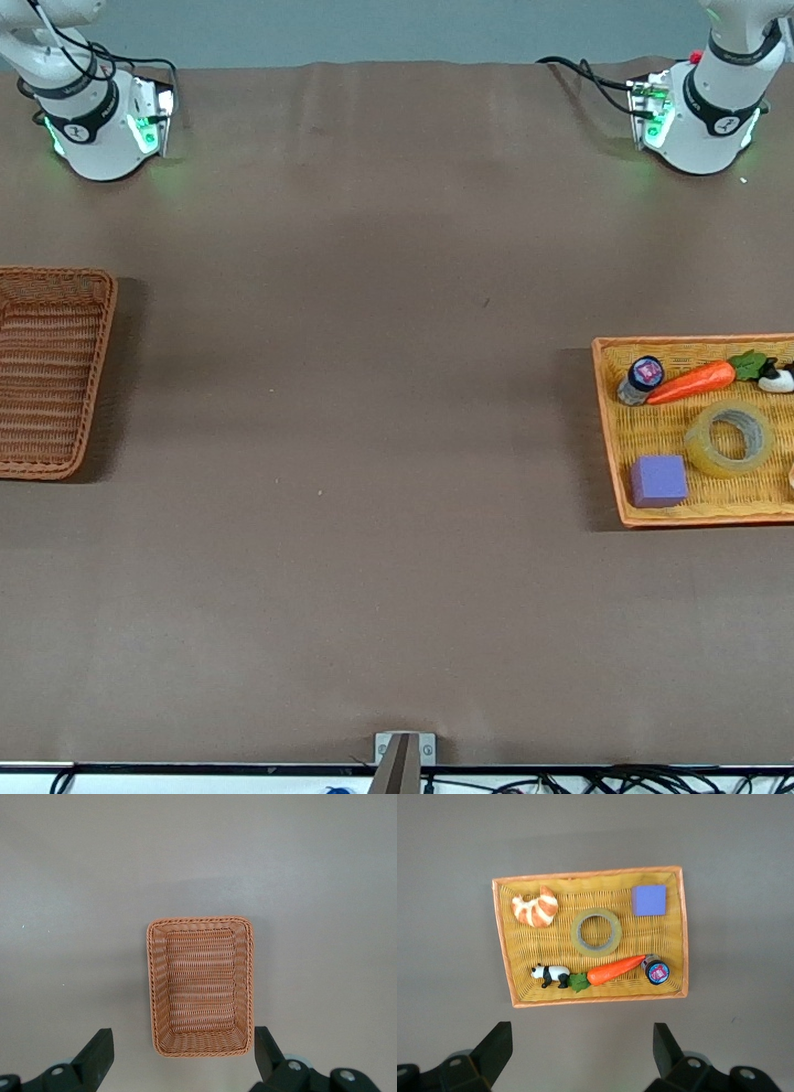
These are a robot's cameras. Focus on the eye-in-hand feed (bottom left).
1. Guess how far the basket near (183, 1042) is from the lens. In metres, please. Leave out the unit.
0.604
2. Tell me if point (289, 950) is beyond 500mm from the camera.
yes
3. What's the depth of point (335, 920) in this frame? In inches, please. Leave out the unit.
23.3
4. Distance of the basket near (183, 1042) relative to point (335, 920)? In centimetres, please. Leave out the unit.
48.9
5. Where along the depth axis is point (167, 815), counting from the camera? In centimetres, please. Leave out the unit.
57.0
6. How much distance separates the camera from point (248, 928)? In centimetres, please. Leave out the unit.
54.3
